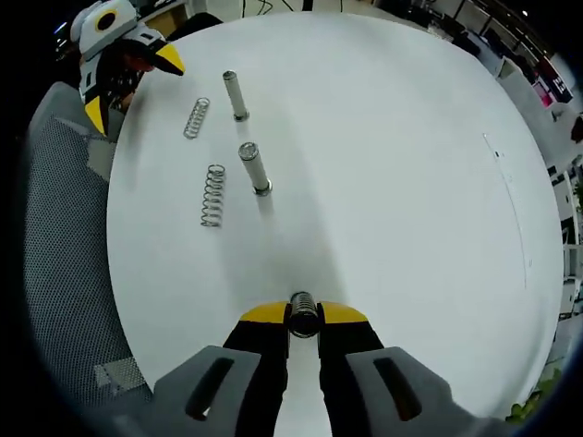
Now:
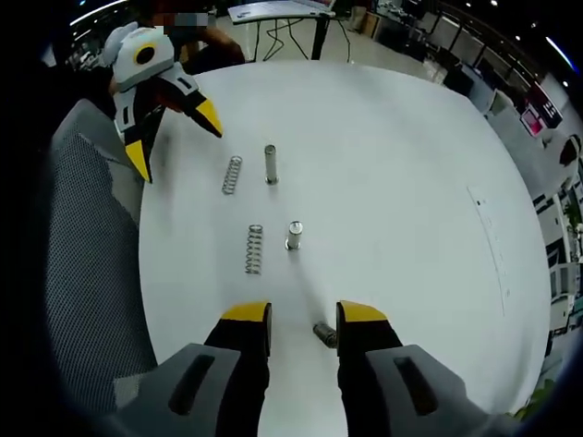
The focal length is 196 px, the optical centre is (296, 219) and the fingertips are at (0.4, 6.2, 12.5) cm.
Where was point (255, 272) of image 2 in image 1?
[214, 224]
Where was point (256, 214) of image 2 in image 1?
[219, 155]
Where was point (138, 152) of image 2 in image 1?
[94, 108]
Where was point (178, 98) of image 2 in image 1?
[142, 52]
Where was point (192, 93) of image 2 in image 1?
[154, 42]
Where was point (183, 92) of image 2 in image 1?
[145, 44]
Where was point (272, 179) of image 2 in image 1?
[241, 115]
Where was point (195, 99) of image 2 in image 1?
[157, 46]
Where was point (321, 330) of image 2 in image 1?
[297, 302]
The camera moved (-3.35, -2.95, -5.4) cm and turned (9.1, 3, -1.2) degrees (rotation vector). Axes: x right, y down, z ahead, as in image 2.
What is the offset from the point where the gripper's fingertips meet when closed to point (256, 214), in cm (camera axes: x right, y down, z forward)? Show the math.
In image 1: (219, 155)
Lens distortion: too large to triangulate
Estimated depth: about 22.7 cm
Right of the camera = (x - centre x) * depth / focal length = (256 - 296) * 22.7 / 196 = -4.6 cm
Down from the camera = (y - centre y) * depth / focal length = (214 - 219) * 22.7 / 196 = -0.6 cm
From the fingertips = (right, down, depth) - fingertips = (-4.6, -0.6, 22.7) - (0.4, 6.2, 12.5) = (-5.0, -6.8, 10.2) cm
Would closing now pinch that exact spot? no
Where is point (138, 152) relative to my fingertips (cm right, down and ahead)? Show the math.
In image 1: (94, 108)
Lens distortion: too large to triangulate
Estimated depth: about 14.2 cm
Right of the camera: about -16.1 cm
Down from the camera: about -6.8 cm
From the fingertips = (right, down, depth) - fingertips = (-16.1, -6.8, 14.2) - (0.4, 6.2, 12.5) = (-16.5, -13.0, 1.7) cm
Would closing now pinch that exact spot? no
